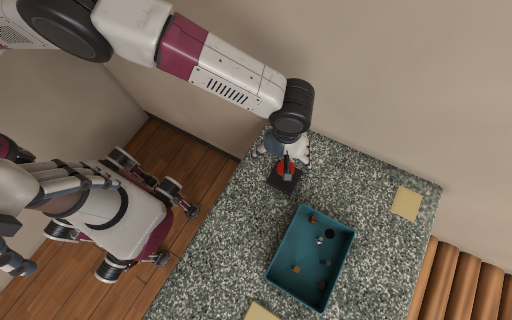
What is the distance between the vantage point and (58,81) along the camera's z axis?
1.17 metres

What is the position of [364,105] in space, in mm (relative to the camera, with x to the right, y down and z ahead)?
(273, -137, 578)

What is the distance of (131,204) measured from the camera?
38.17 inches

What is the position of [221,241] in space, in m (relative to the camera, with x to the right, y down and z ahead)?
(-0.101, 0.239, 0.673)

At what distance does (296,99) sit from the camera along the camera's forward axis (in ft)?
1.16

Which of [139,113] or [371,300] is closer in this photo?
[371,300]

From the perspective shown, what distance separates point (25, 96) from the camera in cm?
108.1

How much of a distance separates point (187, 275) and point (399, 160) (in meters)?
0.70

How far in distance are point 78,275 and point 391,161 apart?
1795mm

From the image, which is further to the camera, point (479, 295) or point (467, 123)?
point (479, 295)

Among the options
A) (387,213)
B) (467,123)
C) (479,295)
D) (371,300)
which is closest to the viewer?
(467,123)

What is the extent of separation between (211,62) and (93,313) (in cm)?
167.3

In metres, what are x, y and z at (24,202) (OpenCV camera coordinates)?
(-0.242, 0.044, 0.239)

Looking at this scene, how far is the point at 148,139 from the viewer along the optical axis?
1.75m

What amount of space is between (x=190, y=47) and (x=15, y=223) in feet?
0.86

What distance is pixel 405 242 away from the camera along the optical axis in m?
0.64

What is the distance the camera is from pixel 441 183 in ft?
2.23

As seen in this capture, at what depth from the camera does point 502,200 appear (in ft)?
2.00

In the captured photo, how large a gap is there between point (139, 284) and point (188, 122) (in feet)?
3.31

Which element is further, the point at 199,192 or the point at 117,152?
the point at 199,192

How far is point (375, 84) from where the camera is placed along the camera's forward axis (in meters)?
0.51

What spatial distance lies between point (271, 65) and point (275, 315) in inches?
25.84

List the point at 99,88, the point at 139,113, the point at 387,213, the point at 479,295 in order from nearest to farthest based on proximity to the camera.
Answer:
1. the point at 387,213
2. the point at 479,295
3. the point at 99,88
4. the point at 139,113
